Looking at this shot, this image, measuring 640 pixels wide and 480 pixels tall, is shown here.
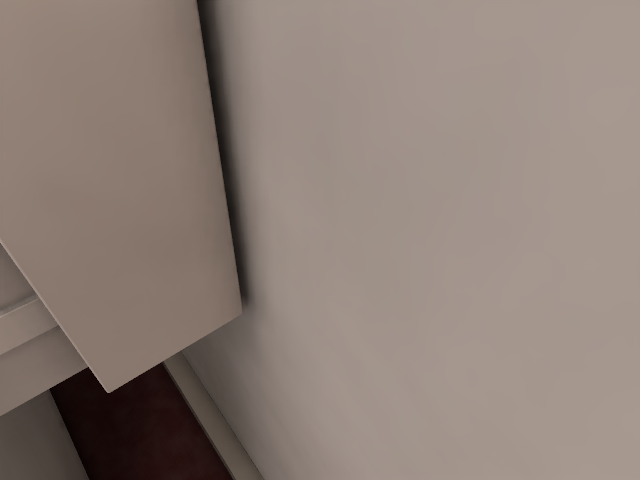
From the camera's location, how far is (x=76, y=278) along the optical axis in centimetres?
32.5

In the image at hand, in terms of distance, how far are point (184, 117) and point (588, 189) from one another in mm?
232

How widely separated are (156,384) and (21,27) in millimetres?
1245

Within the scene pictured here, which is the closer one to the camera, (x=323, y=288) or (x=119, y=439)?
(x=323, y=288)

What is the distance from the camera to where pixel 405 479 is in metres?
0.36

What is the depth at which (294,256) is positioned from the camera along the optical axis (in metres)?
0.34

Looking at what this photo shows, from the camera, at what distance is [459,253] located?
7.68 inches

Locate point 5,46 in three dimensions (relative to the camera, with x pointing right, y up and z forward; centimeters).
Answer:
(-13.8, 8.5, 21.5)

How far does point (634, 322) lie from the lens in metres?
0.14

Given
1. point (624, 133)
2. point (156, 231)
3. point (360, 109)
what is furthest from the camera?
point (156, 231)

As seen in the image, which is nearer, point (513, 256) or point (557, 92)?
point (557, 92)

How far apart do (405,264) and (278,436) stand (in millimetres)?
558

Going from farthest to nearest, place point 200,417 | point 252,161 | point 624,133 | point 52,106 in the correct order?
point 200,417 > point 252,161 > point 52,106 > point 624,133

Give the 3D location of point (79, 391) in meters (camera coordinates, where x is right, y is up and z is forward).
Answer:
(-0.637, -0.401, 1.299)

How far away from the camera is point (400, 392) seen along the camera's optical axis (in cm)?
30.0

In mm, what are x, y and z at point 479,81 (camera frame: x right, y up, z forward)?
(49, 49, 150)

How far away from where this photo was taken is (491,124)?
154mm

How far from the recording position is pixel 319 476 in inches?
23.82

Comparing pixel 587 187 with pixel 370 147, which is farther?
pixel 370 147

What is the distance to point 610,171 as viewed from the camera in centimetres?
13.0

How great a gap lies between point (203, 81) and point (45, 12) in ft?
0.30

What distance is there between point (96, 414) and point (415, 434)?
1.19m

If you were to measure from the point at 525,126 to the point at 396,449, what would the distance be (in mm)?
275
